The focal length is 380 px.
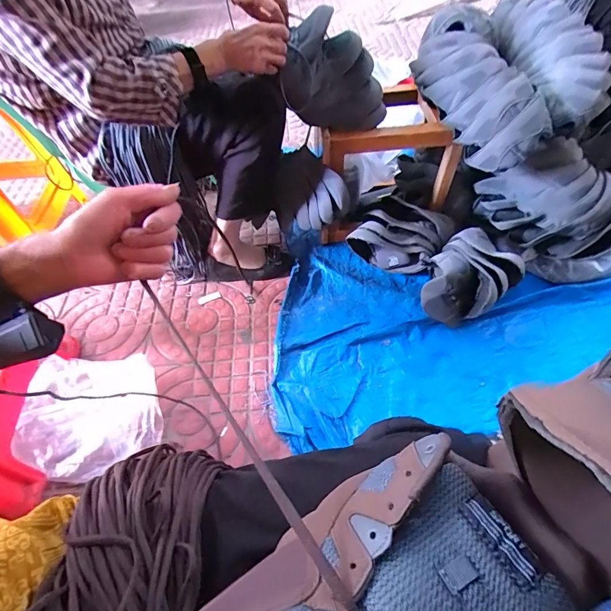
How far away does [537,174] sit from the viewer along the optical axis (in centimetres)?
83.8

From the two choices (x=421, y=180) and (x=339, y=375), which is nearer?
(x=339, y=375)

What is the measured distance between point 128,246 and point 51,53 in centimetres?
44.0

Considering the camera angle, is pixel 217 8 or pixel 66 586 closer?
pixel 66 586

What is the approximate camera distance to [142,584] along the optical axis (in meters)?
0.278

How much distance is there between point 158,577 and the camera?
0.288 meters

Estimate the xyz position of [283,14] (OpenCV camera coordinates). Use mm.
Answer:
(-47, -623, 816)

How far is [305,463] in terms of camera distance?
35.9 cm

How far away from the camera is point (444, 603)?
17.5 cm

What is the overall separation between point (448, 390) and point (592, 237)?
478mm

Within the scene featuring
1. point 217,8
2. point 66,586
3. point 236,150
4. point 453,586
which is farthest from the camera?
point 217,8

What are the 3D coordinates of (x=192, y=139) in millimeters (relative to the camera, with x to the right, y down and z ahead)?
(-216, -316, 725)

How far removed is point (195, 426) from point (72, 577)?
1.608 feet

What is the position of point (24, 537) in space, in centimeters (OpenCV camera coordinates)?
(-22.2, 18.4, 30.2)

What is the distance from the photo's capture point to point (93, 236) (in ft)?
0.959

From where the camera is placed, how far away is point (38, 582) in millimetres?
290

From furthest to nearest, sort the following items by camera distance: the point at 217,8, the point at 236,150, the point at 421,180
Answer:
the point at 217,8 > the point at 421,180 > the point at 236,150

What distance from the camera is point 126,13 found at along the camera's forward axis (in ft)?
2.145

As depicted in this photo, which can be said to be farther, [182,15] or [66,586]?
[182,15]

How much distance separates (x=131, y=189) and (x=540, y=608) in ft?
1.186

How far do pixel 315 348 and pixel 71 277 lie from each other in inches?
23.63

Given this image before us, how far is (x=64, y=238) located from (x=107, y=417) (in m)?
0.602

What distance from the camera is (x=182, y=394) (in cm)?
83.2
